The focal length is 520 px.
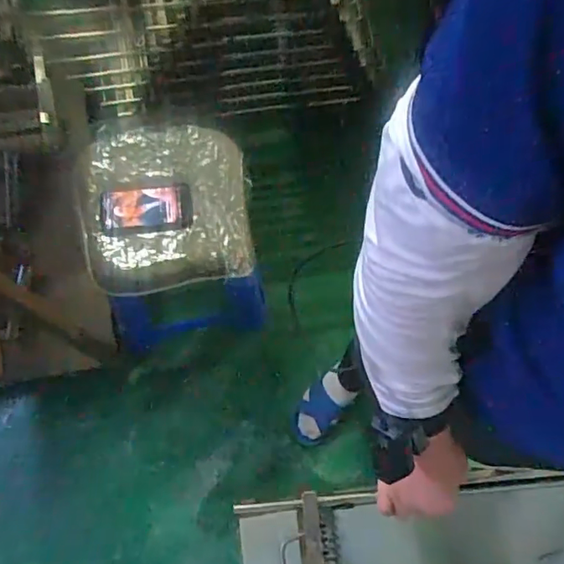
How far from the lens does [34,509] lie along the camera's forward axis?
116.9 cm

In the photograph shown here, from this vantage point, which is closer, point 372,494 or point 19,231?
point 372,494

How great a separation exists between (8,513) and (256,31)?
1223mm

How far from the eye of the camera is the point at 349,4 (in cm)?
109.4

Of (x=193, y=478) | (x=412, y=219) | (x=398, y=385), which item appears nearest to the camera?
(x=412, y=219)

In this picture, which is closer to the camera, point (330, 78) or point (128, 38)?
point (128, 38)

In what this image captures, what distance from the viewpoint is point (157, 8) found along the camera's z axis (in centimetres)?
98.8

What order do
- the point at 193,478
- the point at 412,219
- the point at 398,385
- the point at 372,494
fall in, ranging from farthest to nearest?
the point at 193,478
the point at 372,494
the point at 398,385
the point at 412,219

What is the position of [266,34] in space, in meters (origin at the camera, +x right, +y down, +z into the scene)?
(-0.035, -0.499, 1.111)

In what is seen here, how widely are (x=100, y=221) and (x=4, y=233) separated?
418 mm

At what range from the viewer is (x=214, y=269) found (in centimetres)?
93.3

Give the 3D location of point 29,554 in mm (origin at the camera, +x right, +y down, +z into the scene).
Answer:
(-580, 627, 1112)

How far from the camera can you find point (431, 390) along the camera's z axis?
41.5cm

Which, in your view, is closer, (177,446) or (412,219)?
(412,219)

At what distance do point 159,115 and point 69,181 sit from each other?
0.906 ft

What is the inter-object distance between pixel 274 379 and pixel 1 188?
773 millimetres

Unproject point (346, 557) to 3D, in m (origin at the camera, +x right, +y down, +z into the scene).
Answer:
(0.096, 0.409, 0.737)

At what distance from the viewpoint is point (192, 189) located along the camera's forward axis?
3.116 ft

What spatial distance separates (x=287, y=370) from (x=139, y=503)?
1.549 feet

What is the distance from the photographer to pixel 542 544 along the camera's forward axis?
75.5 centimetres

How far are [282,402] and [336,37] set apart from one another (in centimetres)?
82.1

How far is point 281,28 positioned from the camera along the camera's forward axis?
1109mm

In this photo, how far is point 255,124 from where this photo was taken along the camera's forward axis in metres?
1.342
